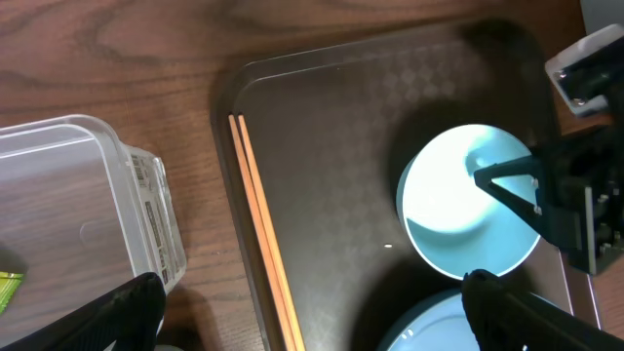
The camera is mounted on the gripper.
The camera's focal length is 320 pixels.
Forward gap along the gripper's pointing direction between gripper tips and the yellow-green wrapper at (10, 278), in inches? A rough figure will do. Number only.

4

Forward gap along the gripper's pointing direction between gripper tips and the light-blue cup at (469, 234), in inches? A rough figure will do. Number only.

6

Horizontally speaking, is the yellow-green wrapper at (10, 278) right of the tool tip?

Nope

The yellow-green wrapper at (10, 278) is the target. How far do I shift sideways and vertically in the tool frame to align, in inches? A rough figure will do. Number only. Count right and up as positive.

(-9, -4)

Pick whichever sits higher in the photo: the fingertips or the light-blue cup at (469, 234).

The light-blue cup at (469, 234)

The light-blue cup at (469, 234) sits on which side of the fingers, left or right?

right

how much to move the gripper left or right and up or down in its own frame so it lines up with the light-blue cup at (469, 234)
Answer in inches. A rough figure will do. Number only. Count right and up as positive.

(6, -4)

